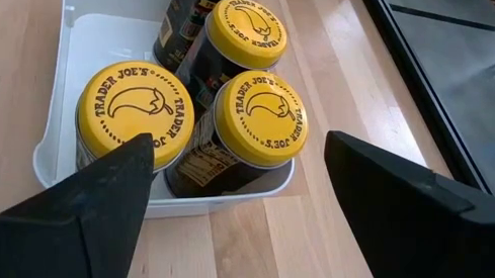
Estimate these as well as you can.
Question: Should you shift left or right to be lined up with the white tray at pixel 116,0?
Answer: Left

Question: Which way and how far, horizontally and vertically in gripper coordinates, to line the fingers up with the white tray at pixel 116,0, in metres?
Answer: 0.089 metres to the left, then 0.033 metres up

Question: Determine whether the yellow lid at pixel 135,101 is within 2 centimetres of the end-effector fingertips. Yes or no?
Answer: No

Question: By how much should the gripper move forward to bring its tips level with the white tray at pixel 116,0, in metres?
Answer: ~0.201 metres

